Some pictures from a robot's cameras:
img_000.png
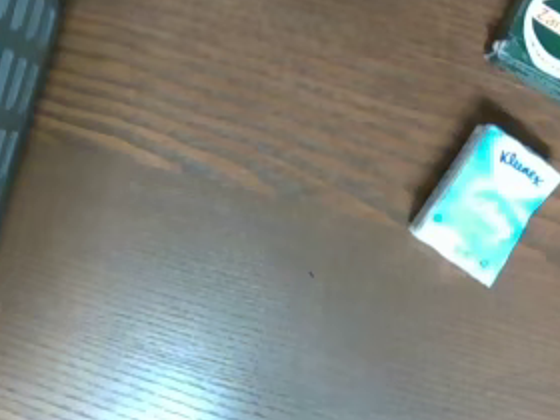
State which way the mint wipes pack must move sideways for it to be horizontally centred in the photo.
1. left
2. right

1. left

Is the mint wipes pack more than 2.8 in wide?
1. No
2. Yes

1. No

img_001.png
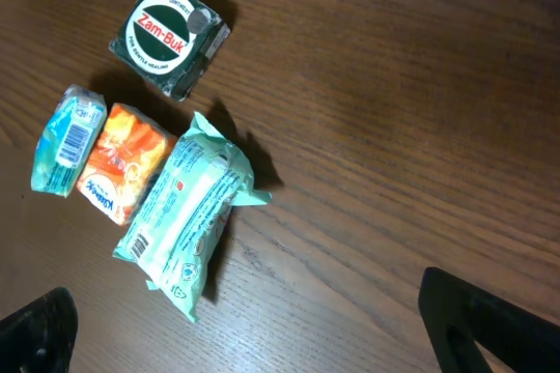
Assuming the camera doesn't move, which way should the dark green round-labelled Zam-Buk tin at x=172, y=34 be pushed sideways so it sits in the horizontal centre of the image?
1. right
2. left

1. right

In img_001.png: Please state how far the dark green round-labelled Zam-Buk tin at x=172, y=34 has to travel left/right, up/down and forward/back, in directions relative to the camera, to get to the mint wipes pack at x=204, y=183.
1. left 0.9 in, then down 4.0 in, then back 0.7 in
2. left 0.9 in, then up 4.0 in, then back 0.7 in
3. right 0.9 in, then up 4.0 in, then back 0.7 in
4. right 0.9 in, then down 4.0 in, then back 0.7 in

4. right 0.9 in, then down 4.0 in, then back 0.7 in

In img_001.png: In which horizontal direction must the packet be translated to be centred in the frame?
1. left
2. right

2. right

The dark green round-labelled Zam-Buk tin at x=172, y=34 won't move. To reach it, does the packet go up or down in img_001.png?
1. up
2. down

1. up

